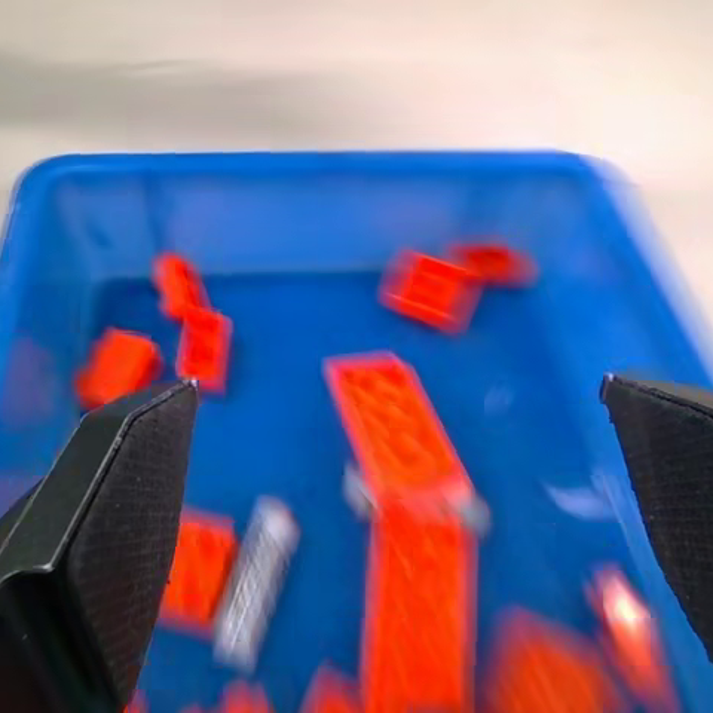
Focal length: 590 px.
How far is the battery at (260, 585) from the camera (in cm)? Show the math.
Real size ≈ 1.8 cm
Edges: (230, 575), (280, 593)
Apparent size = sqrt((280 - 230)^2 + (593 - 575)^2) = 53 px
Depth = focal length * real size / apparent size = 590 * 1.8 / 53 = 20.0 cm
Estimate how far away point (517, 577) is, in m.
0.202
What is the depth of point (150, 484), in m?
0.078
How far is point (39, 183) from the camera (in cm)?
22.4
